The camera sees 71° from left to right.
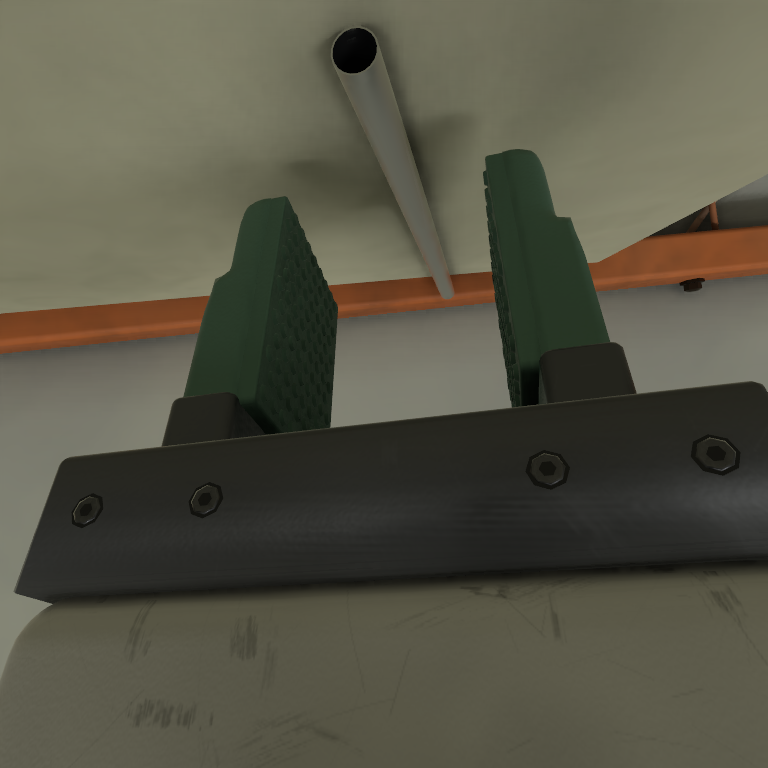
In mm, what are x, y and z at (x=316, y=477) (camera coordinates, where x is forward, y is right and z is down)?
(69, -9, 12)

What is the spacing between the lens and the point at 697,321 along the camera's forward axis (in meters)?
0.354

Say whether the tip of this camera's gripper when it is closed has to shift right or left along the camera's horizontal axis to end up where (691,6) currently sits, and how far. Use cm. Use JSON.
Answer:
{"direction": "right", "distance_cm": 4.9}

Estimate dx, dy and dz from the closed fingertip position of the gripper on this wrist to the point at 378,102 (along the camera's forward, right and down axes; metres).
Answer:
(-0.030, -0.005, -0.017)

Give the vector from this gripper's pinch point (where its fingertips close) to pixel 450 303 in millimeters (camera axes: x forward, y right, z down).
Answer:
(195, 36, -15)

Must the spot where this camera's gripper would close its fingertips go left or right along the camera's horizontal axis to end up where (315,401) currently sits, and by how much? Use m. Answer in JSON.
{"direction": "left", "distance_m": 0.018}

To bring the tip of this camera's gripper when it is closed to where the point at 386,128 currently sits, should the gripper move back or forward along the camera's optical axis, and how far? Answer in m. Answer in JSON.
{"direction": "back", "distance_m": 0.021}

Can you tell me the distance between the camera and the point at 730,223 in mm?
360

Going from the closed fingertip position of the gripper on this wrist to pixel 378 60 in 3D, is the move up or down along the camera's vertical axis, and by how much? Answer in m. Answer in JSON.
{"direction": "up", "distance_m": 0.019}

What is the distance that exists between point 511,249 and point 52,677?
0.087m

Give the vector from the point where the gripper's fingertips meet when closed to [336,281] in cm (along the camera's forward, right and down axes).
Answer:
(13.3, -2.7, -1.6)

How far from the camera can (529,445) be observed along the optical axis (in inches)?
2.54

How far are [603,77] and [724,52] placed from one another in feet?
0.076

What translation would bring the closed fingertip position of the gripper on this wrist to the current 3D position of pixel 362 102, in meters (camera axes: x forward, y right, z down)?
(-0.031, -0.008, -0.017)

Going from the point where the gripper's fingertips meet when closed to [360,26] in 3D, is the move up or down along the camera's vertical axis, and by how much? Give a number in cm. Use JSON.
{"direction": "up", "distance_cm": 2.5}

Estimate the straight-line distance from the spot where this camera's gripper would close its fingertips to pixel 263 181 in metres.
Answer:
0.043

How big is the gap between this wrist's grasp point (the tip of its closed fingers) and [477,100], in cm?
3.4

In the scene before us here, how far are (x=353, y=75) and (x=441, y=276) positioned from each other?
15.6cm

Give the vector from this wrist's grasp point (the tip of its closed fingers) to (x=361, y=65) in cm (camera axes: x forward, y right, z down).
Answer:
(-3.0, -0.8, -2.4)

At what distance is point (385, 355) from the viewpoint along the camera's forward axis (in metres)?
0.335
